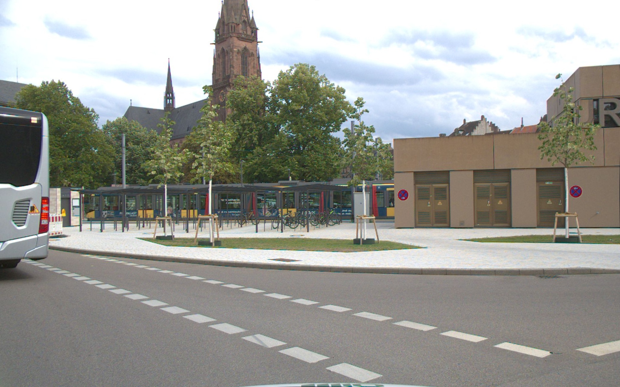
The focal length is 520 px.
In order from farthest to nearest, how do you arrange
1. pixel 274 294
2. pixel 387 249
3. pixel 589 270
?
pixel 387 249 → pixel 589 270 → pixel 274 294

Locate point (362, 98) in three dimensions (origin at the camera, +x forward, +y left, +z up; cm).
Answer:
(2127, -192, 359)

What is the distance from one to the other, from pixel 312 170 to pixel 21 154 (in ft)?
205

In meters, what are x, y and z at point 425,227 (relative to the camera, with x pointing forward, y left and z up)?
(27.42, -5.82, -1.86)

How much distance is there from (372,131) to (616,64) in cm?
1323

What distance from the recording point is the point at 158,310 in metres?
7.19

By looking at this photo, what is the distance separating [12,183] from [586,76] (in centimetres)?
2512

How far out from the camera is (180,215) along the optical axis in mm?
45060

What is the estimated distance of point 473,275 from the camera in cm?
1063

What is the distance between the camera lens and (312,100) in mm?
76141

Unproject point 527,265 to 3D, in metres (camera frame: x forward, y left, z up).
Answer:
(11.39, -4.65, -1.57)

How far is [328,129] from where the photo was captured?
2971 inches

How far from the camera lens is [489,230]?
24709 millimetres

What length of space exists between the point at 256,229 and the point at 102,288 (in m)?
23.2

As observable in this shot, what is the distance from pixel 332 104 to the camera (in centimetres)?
7450

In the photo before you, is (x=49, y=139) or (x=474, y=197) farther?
(x=474, y=197)

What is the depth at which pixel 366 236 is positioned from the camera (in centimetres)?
2441

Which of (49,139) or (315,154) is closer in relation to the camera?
(49,139)

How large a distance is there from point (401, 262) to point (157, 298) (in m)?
6.31

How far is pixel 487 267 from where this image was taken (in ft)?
36.5

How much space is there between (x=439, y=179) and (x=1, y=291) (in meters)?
22.2

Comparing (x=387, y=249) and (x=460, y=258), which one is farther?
(x=387, y=249)

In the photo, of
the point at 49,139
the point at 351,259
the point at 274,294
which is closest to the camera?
the point at 274,294
